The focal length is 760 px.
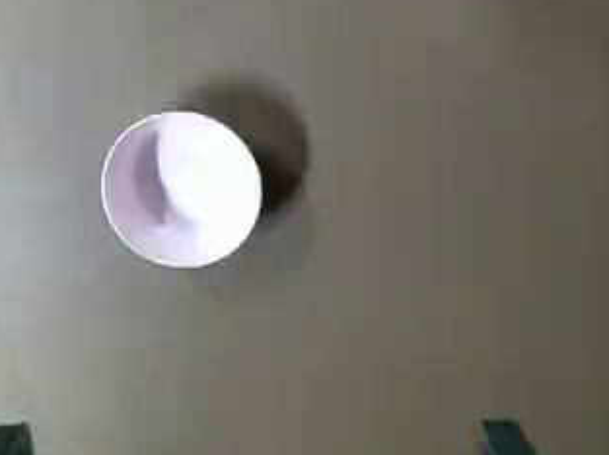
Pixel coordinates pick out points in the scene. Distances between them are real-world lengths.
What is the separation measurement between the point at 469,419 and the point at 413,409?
4.9 cm

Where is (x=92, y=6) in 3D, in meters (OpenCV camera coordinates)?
(-0.161, -0.167, 0.558)

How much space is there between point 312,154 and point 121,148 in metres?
0.146

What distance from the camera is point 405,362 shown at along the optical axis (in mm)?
638

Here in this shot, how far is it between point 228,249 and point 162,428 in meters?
0.196

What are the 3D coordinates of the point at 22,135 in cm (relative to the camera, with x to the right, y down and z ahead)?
(-22.3, -7.3, 59.1)

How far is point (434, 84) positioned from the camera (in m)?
0.567

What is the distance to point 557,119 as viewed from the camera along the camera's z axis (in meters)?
0.571

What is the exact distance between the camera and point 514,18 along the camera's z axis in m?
0.549

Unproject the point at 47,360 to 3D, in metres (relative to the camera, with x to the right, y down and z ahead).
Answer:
(-0.218, 0.113, 0.650)

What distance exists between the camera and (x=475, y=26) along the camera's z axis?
21.75 inches

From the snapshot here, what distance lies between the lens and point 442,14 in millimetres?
551

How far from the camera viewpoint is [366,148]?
0.584 metres

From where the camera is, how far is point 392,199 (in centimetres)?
59.6

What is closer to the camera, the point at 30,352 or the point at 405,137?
the point at 405,137

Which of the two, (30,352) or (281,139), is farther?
(30,352)

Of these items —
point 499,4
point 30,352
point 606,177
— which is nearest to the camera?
point 499,4

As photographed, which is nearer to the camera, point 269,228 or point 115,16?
point 115,16

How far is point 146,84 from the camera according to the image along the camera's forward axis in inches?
22.65

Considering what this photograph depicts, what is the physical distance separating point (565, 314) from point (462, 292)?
0.283ft

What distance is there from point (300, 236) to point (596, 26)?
277 mm

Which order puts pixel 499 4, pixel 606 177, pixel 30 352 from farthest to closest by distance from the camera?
pixel 30 352
pixel 606 177
pixel 499 4

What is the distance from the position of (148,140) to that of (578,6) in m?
0.341
